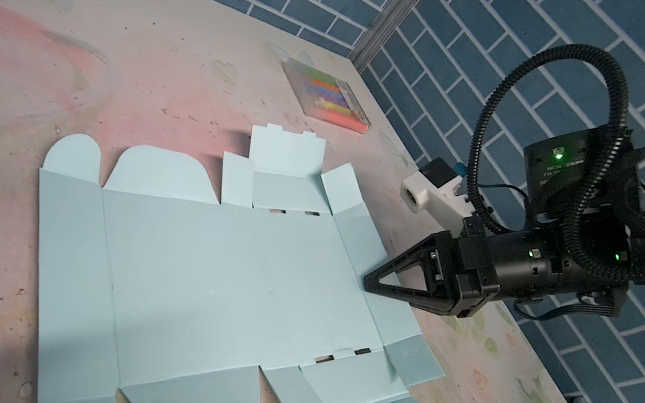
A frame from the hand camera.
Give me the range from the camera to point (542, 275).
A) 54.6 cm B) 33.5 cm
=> B) 33.5 cm
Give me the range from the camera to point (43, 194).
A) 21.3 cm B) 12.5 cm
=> A) 21.3 cm
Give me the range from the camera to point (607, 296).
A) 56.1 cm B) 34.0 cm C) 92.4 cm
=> B) 34.0 cm
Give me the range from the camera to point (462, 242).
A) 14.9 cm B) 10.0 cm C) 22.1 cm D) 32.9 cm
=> D) 32.9 cm
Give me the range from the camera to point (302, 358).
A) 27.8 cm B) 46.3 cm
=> A) 27.8 cm
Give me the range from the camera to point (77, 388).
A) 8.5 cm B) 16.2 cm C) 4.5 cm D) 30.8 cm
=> B) 16.2 cm
